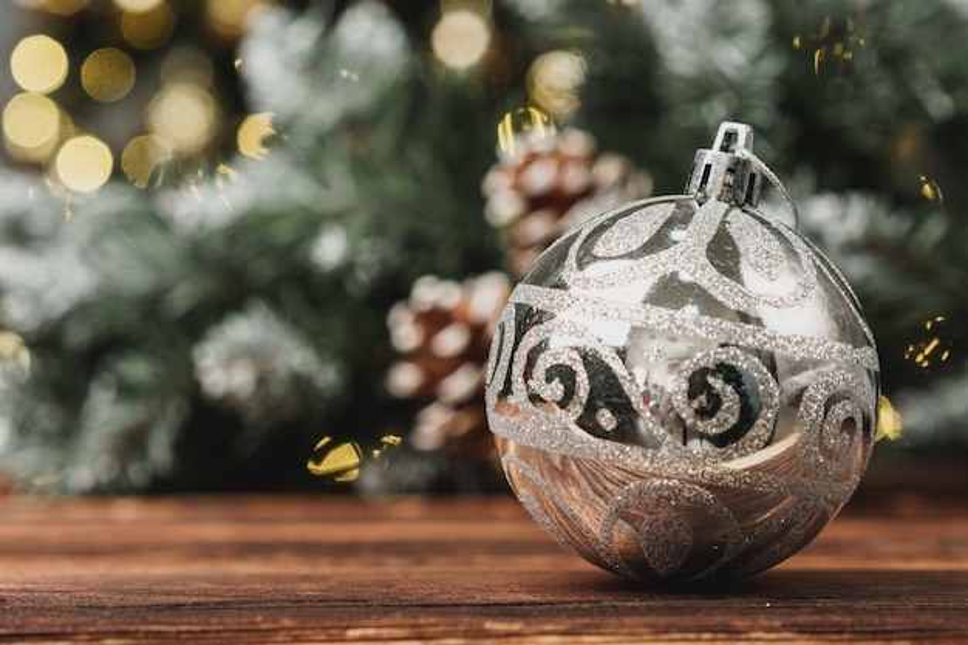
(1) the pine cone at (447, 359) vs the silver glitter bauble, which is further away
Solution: The farther one is the pine cone.
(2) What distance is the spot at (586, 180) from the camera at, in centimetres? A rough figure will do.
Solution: It's about 55 cm away.
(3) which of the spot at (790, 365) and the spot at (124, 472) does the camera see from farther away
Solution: The spot at (124, 472), it's more distant.
